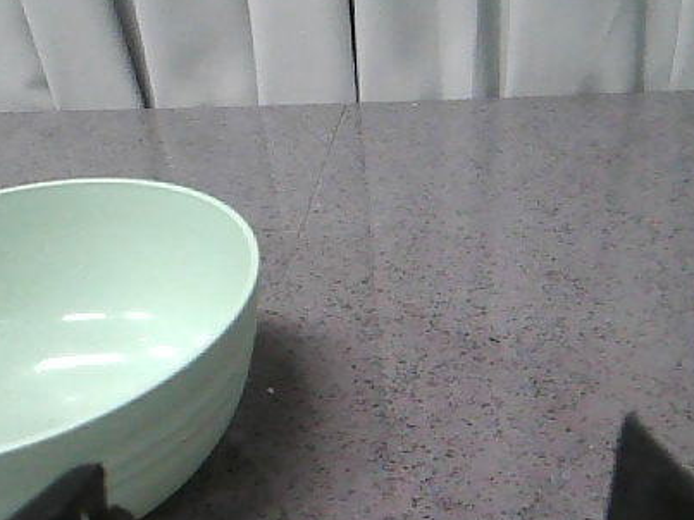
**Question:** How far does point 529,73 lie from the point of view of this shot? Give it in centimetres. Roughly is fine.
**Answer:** 72 centimetres

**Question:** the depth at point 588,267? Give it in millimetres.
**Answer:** 492 millimetres

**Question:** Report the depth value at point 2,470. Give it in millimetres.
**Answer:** 250 millimetres

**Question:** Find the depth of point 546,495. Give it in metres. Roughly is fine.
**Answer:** 0.35 metres

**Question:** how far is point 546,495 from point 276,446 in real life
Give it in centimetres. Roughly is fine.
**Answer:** 12 centimetres

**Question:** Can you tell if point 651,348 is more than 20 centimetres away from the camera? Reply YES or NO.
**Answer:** YES

